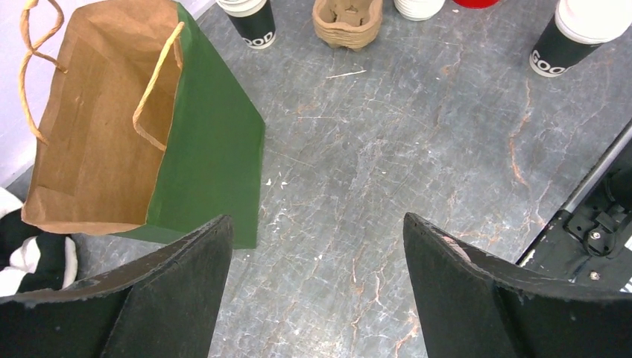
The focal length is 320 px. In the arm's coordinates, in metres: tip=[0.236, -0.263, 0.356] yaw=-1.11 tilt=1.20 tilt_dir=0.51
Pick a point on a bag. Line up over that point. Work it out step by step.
Bag: pixel (185, 119)
Going straight down, the gripper lands at: (346, 264)
Offset right in the picture ≈ -0.126 m
Offset up in the picture ≈ 0.110 m
Picture right, in the arm's axes = (cos(yaw), sin(yaw)) = (cos(-1.11), sin(-1.11)) = (0.445, -0.896)
Picture up, in the arm's axes = (-sin(yaw), cos(yaw)) = (0.896, 0.445)
Move = offset right * picture right + offset up * picture up = -0.126 * (0.445, -0.896) + 0.110 * (0.896, 0.445) = (0.042, 0.162) m
Goal = tip + move = (0.236, -0.263) + (0.042, 0.162) = (0.278, -0.101) m
Distance to move = sqrt(0.042^2 + 0.162^2) = 0.167 m
Lined up to begin with (within 0.02 m)? 0.167 >= 0.02, so no
